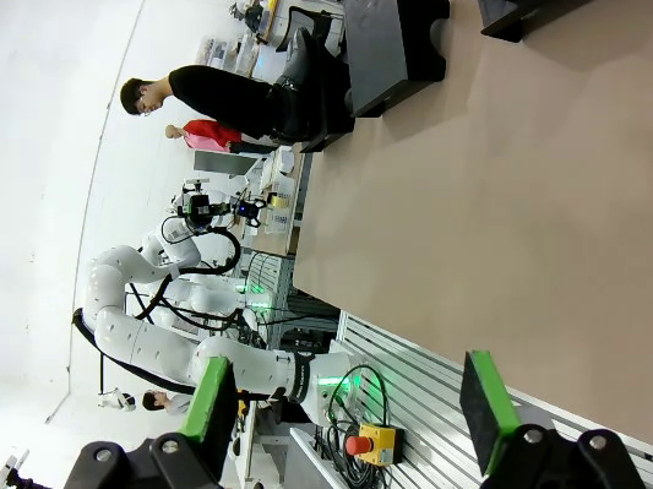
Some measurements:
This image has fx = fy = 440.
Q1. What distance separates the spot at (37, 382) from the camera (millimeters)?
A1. about 4086 millimeters

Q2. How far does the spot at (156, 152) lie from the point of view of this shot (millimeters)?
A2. about 4800 millimeters

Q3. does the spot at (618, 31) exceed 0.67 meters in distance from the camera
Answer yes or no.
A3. no

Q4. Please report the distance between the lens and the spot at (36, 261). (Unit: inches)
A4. about 165.6 inches

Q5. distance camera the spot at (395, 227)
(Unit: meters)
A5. about 0.701 meters

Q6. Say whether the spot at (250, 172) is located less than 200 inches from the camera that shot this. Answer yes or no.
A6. yes

